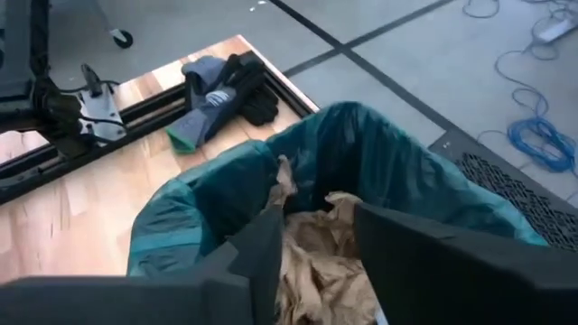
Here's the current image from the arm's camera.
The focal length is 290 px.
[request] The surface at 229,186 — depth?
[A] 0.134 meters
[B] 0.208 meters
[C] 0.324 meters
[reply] [B]
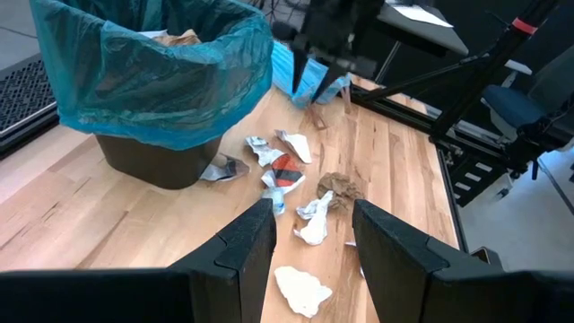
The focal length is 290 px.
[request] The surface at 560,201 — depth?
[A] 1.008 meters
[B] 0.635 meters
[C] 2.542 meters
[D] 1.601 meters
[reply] [C]
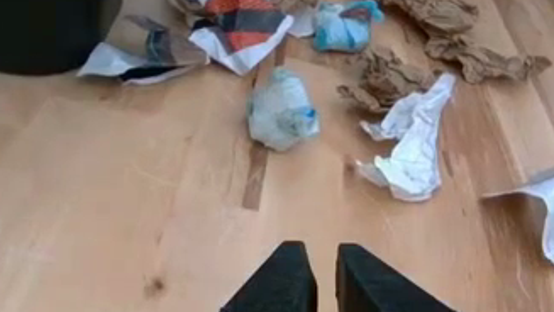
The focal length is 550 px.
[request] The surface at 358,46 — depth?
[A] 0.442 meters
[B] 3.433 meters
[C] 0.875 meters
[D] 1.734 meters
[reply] [A]
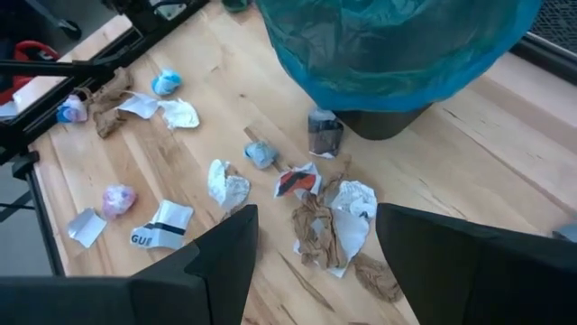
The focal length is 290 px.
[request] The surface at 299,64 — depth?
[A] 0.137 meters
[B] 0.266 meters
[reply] [B]
